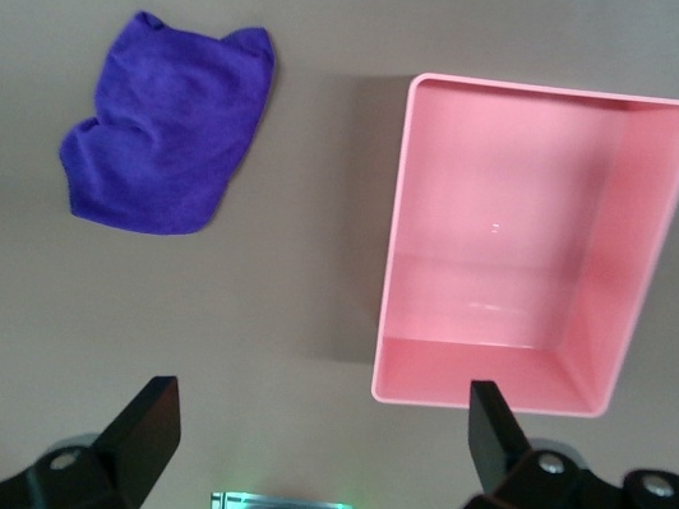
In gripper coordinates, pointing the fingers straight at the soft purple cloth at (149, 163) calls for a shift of 20.0 centimetres left and 6.7 centimetres up.
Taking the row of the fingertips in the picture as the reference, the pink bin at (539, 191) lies above it.
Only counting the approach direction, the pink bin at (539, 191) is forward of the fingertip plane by 36.7 centimetres.
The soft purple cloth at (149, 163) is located 40.4 centimetres from the end effector's fingertips.
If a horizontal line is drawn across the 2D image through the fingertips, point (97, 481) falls below it.
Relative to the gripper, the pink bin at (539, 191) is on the right.
